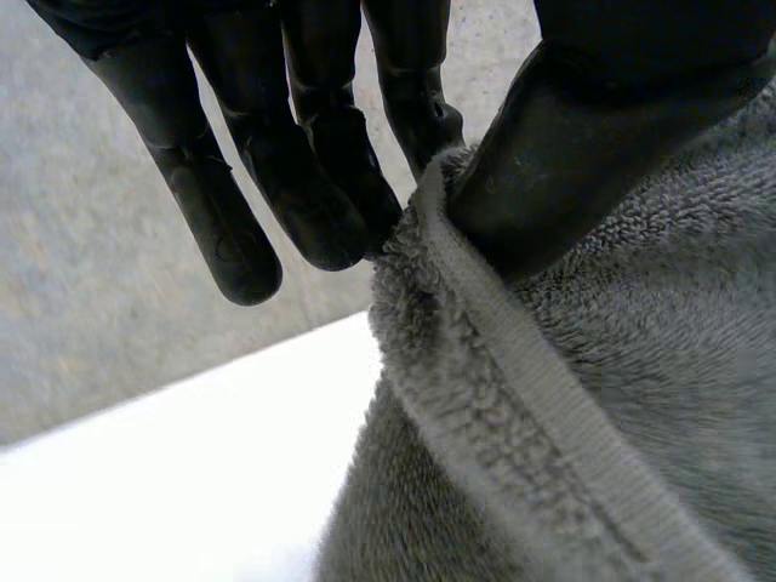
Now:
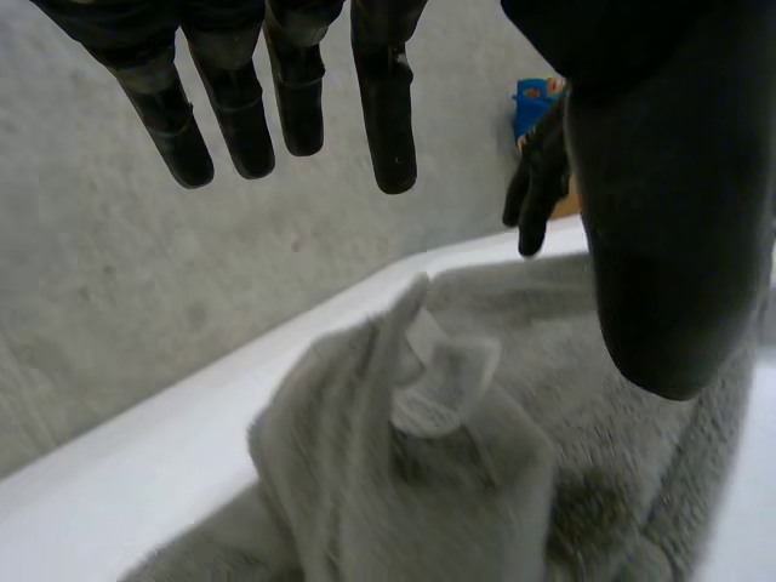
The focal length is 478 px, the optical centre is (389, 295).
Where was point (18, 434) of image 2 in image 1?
[296, 310]
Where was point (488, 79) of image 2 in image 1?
out of view
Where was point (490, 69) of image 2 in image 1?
out of view
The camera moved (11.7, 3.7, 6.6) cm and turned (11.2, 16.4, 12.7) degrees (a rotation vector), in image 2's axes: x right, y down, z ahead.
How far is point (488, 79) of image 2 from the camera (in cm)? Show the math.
Same point in image 1: out of view, so can't triangulate
Depth ≈ 120.2 cm
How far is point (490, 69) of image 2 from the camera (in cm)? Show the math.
Same point in image 1: out of view, so can't triangulate
Depth ≈ 121.4 cm
